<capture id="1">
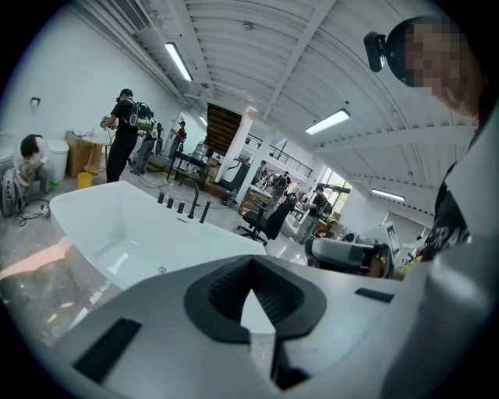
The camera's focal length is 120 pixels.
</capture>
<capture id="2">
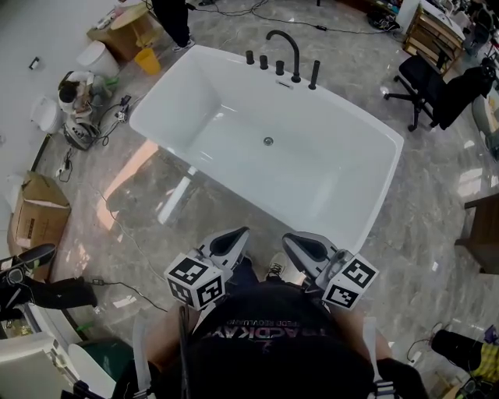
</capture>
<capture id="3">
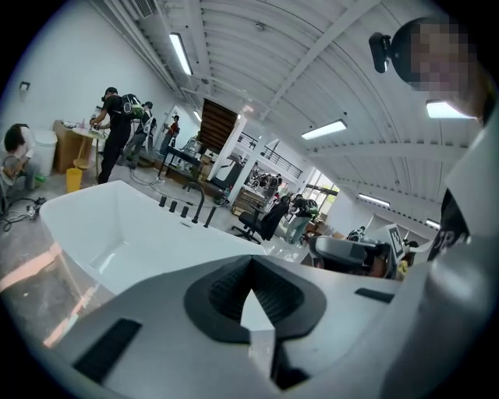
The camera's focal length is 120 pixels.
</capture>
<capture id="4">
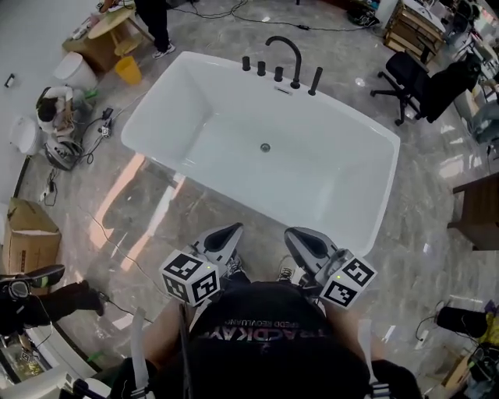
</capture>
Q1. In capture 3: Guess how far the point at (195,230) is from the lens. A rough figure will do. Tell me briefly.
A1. I'd say 0.8 meters.

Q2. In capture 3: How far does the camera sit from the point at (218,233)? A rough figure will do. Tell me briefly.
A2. 0.9 meters from the camera.

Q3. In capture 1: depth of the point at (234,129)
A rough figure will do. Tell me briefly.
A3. It's roughly 3.8 meters from the lens.

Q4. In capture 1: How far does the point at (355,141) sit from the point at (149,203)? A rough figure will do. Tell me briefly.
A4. Straight line: 3.3 meters.

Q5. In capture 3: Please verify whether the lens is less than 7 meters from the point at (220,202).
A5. yep

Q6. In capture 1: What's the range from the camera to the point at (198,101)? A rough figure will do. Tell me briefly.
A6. 3.1 meters or so.

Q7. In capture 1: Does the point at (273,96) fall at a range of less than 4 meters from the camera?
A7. yep

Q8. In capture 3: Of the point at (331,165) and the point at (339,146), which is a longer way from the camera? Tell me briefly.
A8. That would be the point at (331,165).

